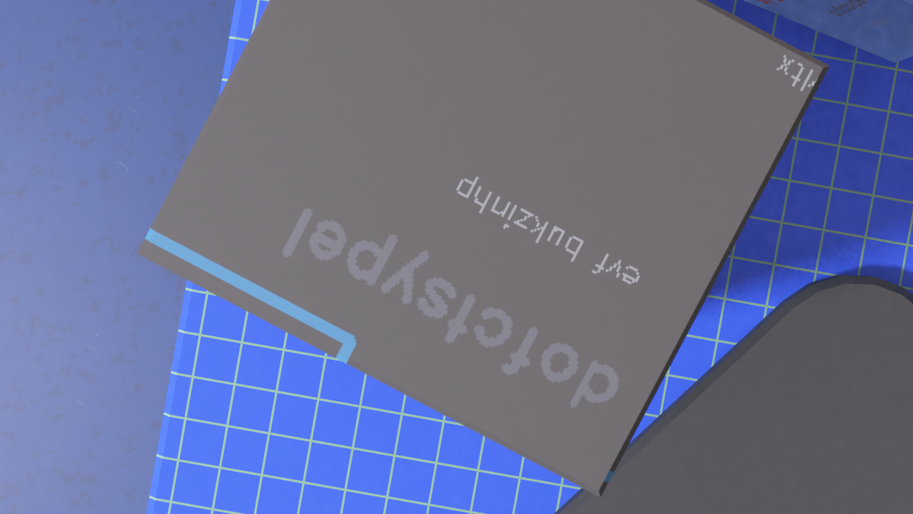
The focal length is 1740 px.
Who's farther from the camera here, point (563,287) or point (777,496)? Reply in plain English.
Looking at point (563,287) and point (777,496), the one further back is point (777,496).

Who's farther from the camera here, point (794,344) or the box at (489,198)? Reply in plain English.
Looking at point (794,344) and the box at (489,198), the one further back is point (794,344).

Who's farther from the camera here, point (186,133) or point (590,318)? Reply in plain English.
Looking at point (186,133) and point (590,318), the one further back is point (186,133).

